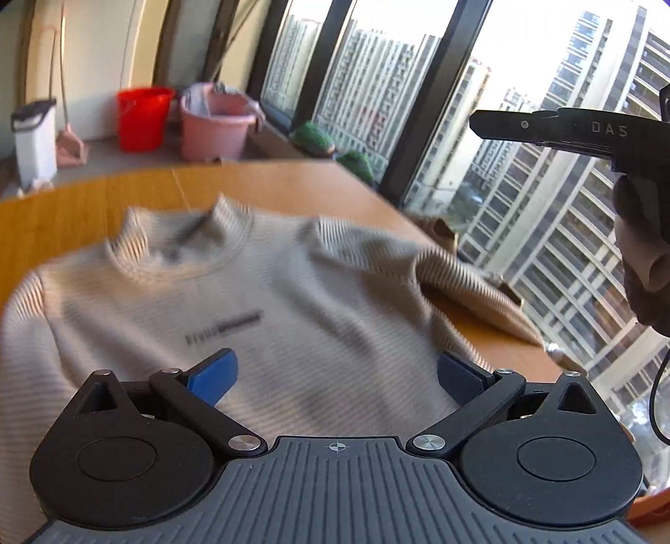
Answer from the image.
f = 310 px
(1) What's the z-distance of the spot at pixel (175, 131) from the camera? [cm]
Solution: I'd say 151.0 centimeters.
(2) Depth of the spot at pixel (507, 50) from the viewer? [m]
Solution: The camera is 0.628 meters from the spot at pixel (507, 50).
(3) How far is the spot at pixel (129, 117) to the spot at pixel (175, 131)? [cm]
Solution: Close to 35.8 centimeters.
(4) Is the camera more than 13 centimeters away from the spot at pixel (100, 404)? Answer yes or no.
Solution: no
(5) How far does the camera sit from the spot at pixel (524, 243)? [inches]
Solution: Approximately 31.6 inches.
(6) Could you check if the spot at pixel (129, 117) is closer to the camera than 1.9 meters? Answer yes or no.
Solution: yes
